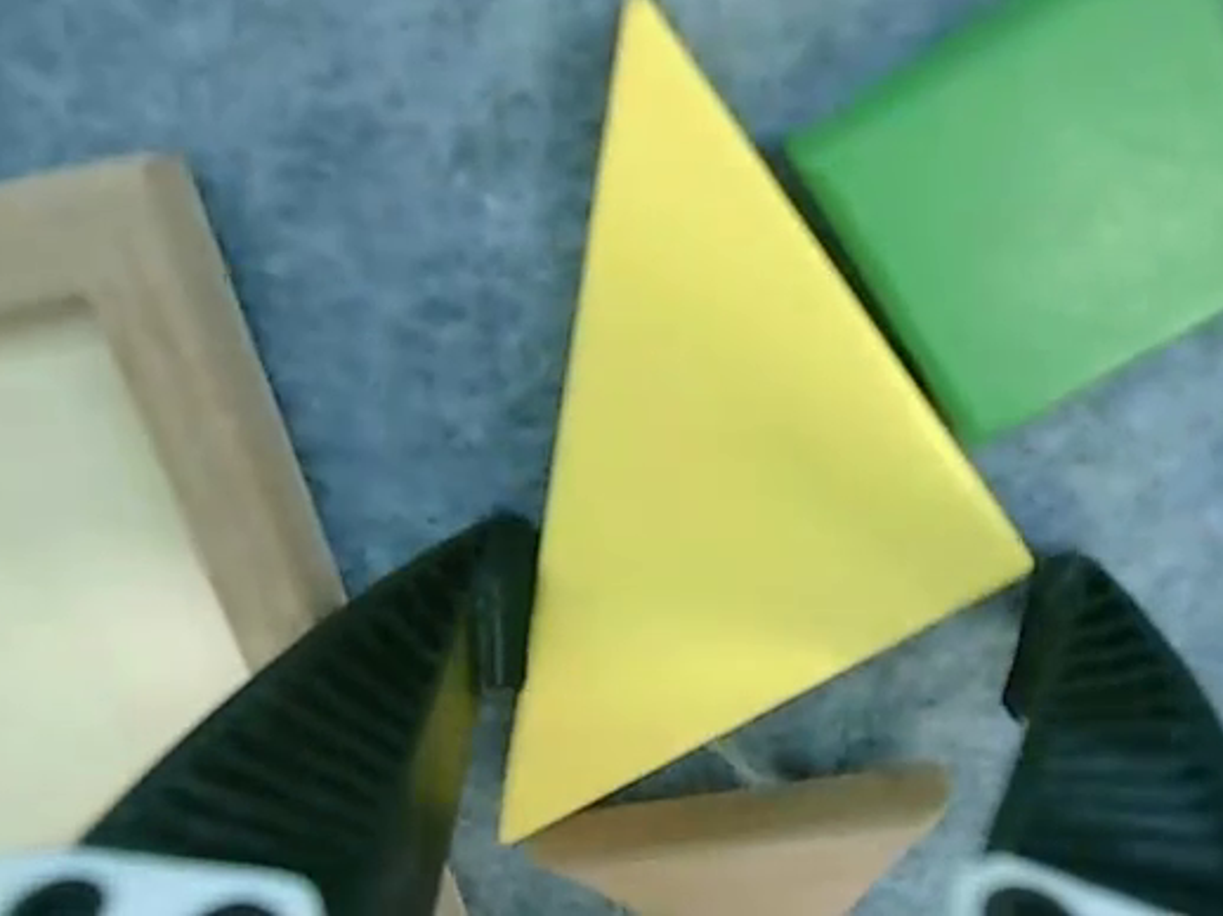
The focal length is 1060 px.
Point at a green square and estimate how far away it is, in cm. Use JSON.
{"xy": [1051, 175], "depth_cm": 9.1}
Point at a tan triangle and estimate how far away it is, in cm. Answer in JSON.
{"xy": [723, 848], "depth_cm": 12.1}
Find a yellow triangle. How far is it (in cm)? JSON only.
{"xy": [733, 442], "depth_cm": 9.9}
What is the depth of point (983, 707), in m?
0.123
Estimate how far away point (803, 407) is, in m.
0.097
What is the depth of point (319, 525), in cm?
11.4
